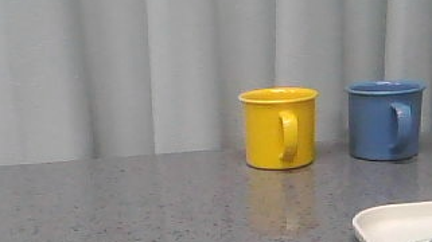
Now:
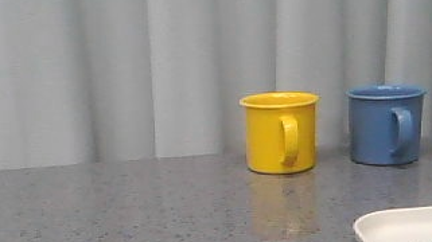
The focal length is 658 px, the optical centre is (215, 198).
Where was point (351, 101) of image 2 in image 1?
[351, 97]
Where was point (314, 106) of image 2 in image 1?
[313, 102]
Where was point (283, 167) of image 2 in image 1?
[282, 162]
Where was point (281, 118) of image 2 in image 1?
[281, 114]
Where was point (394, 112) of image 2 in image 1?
[394, 107]
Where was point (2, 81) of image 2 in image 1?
[0, 77]
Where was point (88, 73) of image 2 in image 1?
[86, 69]
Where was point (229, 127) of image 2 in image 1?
[228, 123]
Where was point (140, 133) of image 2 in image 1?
[139, 130]
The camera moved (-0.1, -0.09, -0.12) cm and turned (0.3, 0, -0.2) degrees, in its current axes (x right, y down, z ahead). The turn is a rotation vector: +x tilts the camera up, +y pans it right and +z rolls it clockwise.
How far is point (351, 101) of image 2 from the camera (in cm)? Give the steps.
Same point in image 1: (351, 97)
Lens distortion: small
Without the rotation = (351, 97) rotated by (-0.3, 0, 0.2) degrees = (351, 101)
Disparity in x = 351 − 351 = 0 px, too small to triangulate
Depth ≈ 64.4 cm
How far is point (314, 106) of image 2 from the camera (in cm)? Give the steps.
Same point in image 1: (313, 102)
Lens distortion: small
Without the rotation = (313, 102) rotated by (-0.3, 0, 0.2) degrees = (313, 106)
Disparity in x = 313 − 314 = -1 px, too small to triangulate
Depth ≈ 62.6 cm
